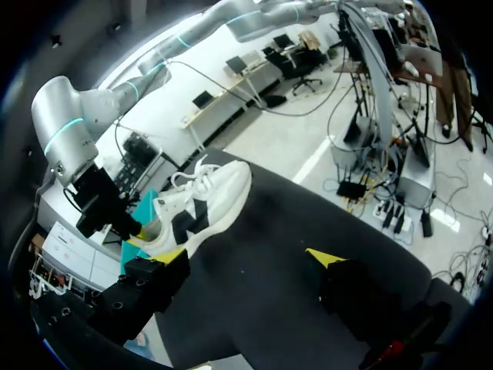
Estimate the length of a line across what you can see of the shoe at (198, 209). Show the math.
True size ≈ 13.3 cm
Endpoints: (171, 189), (225, 230)
Apparent size = sqrt((225 - 171)^2 + (230 - 189)^2) = 68 px
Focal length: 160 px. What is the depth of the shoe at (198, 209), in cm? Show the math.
Depth = focal length * true size / apparent size = 160 * 13.3 / 68 = 31.3 cm
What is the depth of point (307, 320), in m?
0.219
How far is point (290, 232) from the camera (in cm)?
36.6
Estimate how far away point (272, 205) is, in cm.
44.7
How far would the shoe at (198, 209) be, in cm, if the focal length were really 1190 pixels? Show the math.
Depth = focal length * true size / apparent size = 1190 * 13.3 / 68 = 232.8 cm
